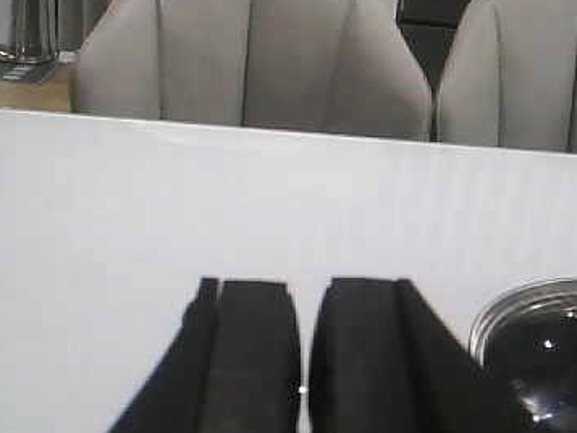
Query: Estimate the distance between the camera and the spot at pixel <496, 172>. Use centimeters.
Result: 83
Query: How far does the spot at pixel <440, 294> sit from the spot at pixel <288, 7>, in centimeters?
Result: 67
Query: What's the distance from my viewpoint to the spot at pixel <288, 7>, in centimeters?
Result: 113
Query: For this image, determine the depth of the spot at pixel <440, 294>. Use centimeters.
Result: 57
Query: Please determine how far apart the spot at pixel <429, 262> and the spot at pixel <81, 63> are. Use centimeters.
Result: 59
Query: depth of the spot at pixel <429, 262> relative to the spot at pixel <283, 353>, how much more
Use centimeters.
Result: 52
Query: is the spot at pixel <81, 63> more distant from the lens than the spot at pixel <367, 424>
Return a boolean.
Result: True
